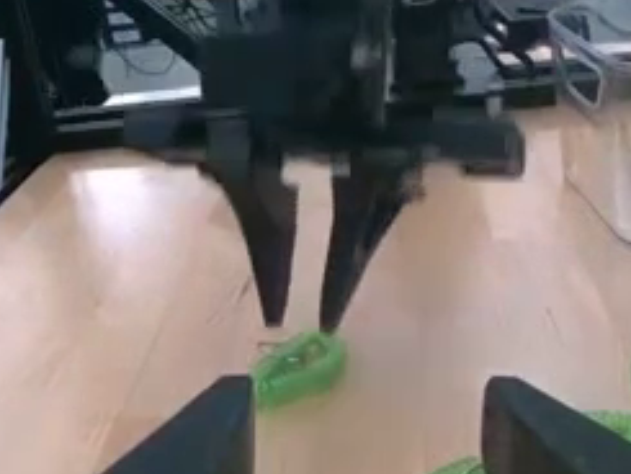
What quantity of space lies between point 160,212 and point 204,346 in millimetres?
205

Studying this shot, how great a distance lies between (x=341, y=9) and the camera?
34.9 centimetres

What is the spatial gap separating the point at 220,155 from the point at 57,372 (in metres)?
0.155

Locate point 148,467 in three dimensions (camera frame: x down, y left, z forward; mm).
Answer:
(22, 16, 77)

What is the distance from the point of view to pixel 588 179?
22.86 inches

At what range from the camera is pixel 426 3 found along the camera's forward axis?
72.8 cm

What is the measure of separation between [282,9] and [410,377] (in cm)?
17.5

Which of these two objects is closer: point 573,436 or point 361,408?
point 573,436

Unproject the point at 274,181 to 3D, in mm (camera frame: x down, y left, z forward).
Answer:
(-24, 19, 383)

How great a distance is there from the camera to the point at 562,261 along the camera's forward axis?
1.581 ft

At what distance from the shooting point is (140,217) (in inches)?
24.56

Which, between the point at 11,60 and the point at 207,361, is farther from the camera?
the point at 11,60

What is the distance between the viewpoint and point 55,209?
0.658 meters

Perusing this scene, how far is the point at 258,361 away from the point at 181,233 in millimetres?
189

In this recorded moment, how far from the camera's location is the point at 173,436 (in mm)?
85

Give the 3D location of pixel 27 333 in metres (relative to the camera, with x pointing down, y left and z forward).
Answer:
(0.056, 0.168, 0.478)

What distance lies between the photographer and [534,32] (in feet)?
2.792

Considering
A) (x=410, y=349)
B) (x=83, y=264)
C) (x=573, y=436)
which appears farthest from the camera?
(x=83, y=264)

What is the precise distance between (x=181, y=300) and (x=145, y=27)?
0.349 metres

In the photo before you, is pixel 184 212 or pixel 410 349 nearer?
pixel 410 349

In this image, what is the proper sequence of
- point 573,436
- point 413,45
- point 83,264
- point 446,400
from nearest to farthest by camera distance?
point 573,436, point 446,400, point 83,264, point 413,45

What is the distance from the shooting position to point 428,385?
1.270 ft

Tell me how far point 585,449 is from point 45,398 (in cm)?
37.2
